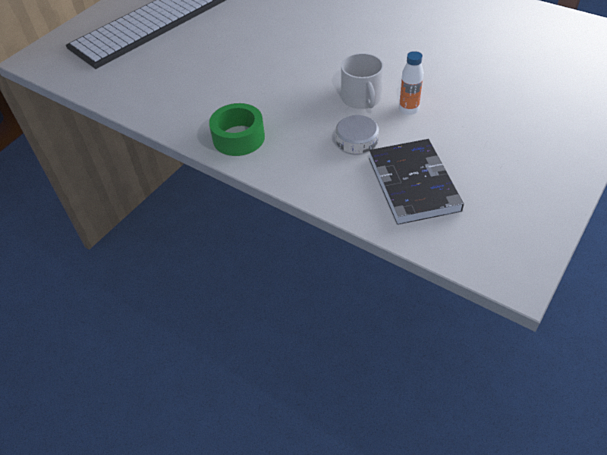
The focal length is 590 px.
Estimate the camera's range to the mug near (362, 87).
about 122cm
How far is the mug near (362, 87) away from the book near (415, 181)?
about 26cm
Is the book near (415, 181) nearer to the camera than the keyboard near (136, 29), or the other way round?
the book
